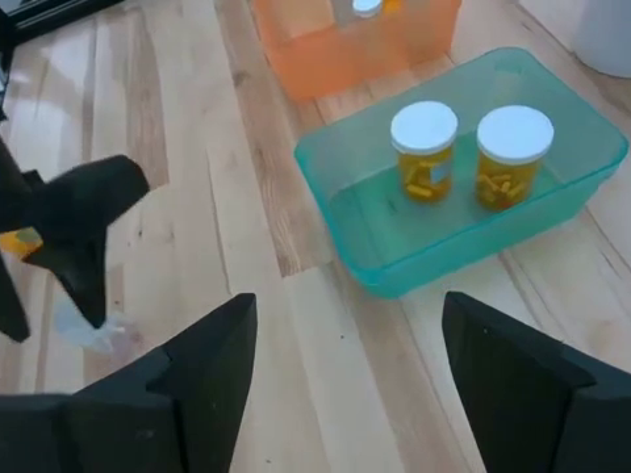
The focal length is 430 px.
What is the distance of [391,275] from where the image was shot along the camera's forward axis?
266mm

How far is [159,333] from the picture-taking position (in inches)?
13.35

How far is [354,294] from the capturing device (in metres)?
0.32

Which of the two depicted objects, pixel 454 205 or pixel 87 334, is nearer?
pixel 87 334

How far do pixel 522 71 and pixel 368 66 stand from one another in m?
0.15

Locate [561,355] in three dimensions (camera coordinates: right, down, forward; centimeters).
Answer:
(4.1, 2.0, 7.0)

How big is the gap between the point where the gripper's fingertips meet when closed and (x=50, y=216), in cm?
18.6

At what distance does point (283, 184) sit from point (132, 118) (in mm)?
232

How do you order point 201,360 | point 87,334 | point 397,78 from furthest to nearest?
point 397,78
point 87,334
point 201,360

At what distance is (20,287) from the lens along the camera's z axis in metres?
0.40

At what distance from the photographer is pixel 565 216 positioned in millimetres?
296

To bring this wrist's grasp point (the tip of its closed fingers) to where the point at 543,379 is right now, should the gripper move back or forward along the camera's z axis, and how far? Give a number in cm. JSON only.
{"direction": "back", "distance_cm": 4.5}

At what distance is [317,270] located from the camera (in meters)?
0.34

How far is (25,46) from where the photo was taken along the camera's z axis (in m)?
0.66

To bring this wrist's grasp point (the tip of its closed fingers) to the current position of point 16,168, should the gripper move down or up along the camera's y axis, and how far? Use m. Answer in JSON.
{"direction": "up", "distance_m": 0.059}

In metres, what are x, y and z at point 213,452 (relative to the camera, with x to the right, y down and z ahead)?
(-0.018, 0.039, 0.075)

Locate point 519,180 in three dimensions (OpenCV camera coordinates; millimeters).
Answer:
(139, -38, 291)

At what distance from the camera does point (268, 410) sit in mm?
289

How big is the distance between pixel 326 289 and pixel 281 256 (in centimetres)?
5.0

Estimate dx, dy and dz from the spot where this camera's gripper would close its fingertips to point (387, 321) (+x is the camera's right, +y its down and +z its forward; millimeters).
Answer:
(42, 41, 193)

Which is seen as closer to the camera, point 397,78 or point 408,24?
point 408,24

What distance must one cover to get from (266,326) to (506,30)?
36.8 cm

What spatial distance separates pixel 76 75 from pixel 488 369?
65.6cm

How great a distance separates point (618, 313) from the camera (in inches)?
10.63

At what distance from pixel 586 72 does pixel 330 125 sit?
0.786ft

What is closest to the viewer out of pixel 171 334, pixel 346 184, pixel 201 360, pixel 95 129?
pixel 201 360

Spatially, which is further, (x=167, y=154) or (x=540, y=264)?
(x=167, y=154)
